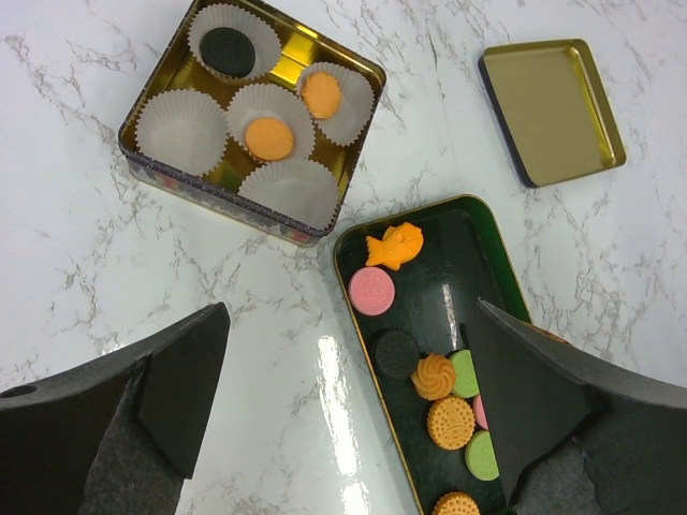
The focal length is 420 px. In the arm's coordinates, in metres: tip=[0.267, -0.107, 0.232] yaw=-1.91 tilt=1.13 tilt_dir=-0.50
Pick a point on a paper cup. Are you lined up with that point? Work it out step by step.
Paper cup: pixel (183, 129)
Where the gripper would land, going straight down: (261, 337)
Gap right in the picture ≈ -0.076 m
Gap up in the picture ≈ 0.167 m
Picture right, in the arm's axes = (cos(yaw), sin(yaw)) = (cos(-1.91), sin(-1.91)) = (-0.333, -0.943)
Picture up, in the arm's axes = (-sin(yaw), cos(yaw)) = (0.943, -0.333)
Move = gap right × picture right + gap up × picture up = -0.076 × (-0.333, -0.943) + 0.167 × (0.943, -0.333) = (0.183, 0.016) m
Target = tip + move = (0.267, -0.107) + (0.183, 0.016) = (0.450, -0.091) m
Distance to move = √(0.183² + 0.016²) = 0.184 m
Lined up (within 0.02 m)? 0.184 ≥ 0.02, so no
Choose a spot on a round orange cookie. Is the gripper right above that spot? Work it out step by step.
Round orange cookie: pixel (452, 417)
Where the gripper would land, going straight down: (261, 337)
Gap right in the picture ≈ 0.175 m
Gap up in the picture ≈ -0.071 m
Picture right, in the arm's axes = (cos(yaw), sin(yaw)) = (cos(-1.91), sin(-1.91)) = (-0.333, -0.943)
Picture up, in the arm's axes = (-sin(yaw), cos(yaw)) = (0.943, -0.333)
Move = gap right × picture right + gap up × picture up = 0.175 × (-0.333, -0.943) + (-0.071) × (0.943, -0.333) = (-0.125, -0.141) m
Target = tip + move = (0.267, -0.107) + (-0.125, -0.141) = (0.142, -0.248) m
Distance to move = √((-0.125)² + (-0.141)²) = 0.188 m
Lined up (within 0.02 m)? 0.188 ≥ 0.02, so no
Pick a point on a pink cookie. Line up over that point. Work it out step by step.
Pink cookie: pixel (370, 289)
Where the gripper would land, going straight down: (261, 337)
Gap right in the picture ≈ 0.095 m
Gap up in the picture ≈ 0.044 m
Picture right, in the arm's axes = (cos(yaw), sin(yaw)) = (cos(-1.91), sin(-1.91)) = (-0.333, -0.943)
Picture up, in the arm's axes = (-sin(yaw), cos(yaw)) = (0.943, -0.333)
Move = gap right × picture right + gap up × picture up = 0.095 × (-0.333, -0.943) + 0.044 × (0.943, -0.333) = (0.010, -0.104) m
Target = tip + move = (0.267, -0.107) + (0.010, -0.104) = (0.277, -0.211) m
Distance to move = √(0.010² + (-0.104)²) = 0.104 m
Lined up before the move (within 0.02 m)? 0.104 ≥ 0.02, so no
